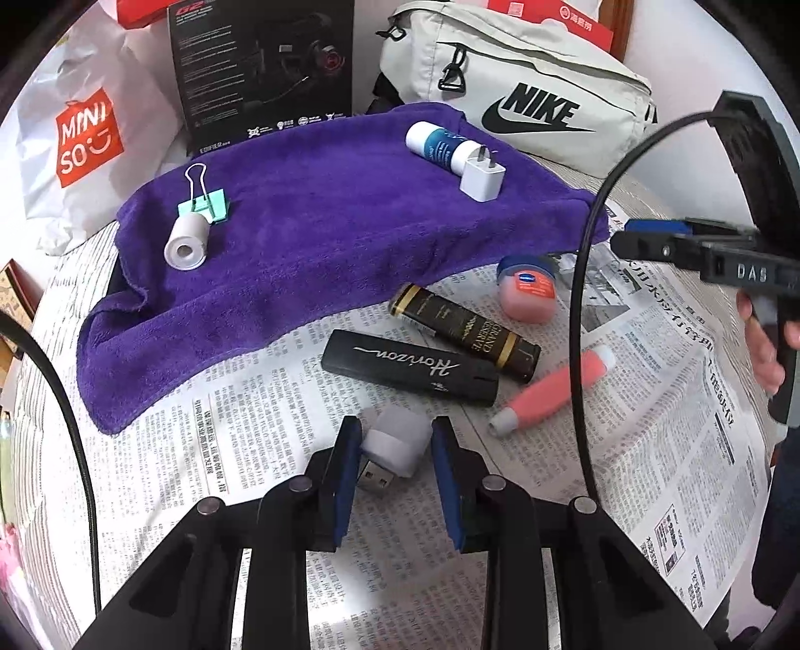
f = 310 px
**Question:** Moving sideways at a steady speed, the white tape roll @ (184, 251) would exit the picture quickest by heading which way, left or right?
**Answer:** Left.

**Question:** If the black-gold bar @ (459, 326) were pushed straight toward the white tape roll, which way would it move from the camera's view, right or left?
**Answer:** Left.

